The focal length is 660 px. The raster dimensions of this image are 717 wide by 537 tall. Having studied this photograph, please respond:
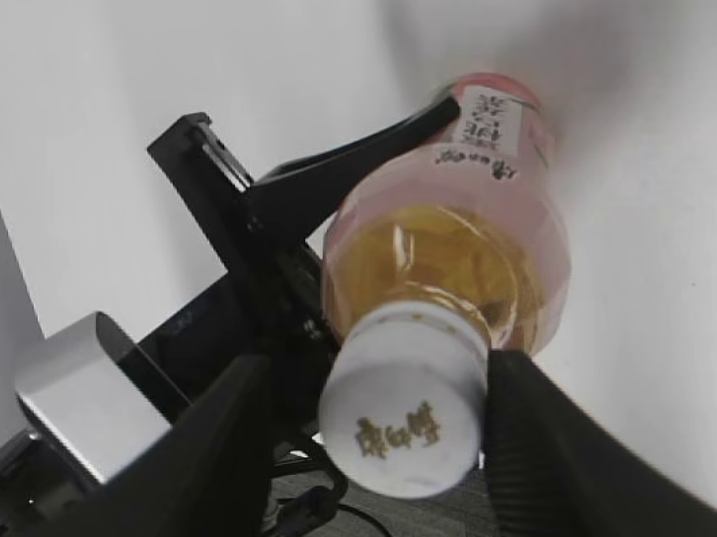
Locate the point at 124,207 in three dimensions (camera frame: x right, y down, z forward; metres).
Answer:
(-0.195, -0.052, 0.566)

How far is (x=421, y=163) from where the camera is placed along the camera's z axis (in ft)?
0.53

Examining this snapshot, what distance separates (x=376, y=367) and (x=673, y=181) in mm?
221

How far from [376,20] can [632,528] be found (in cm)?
32.2

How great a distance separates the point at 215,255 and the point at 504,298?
39.2 cm

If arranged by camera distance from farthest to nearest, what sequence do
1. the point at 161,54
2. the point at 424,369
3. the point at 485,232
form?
the point at 161,54
the point at 485,232
the point at 424,369

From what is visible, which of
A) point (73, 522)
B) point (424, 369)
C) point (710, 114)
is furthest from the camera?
point (710, 114)

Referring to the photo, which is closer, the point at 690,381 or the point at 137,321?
the point at 690,381

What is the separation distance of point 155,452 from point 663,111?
258 mm

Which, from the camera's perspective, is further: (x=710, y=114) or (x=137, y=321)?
(x=137, y=321)

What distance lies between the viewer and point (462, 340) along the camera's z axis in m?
0.12

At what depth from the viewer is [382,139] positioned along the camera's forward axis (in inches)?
8.29

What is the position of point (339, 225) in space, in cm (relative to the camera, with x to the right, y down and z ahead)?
(-0.5, -1.0, 16.2)

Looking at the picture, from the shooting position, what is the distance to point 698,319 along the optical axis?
29.3 centimetres

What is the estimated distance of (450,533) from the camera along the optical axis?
151.0cm

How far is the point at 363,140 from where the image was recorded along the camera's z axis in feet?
0.72

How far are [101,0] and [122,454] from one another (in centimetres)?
41.9

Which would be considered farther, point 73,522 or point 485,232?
point 485,232

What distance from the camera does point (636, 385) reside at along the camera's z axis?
323mm

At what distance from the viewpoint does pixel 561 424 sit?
0.295 ft

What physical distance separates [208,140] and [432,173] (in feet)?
0.36

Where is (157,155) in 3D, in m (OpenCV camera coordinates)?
(-0.069, -0.039, 0.232)

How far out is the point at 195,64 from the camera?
0.45 metres
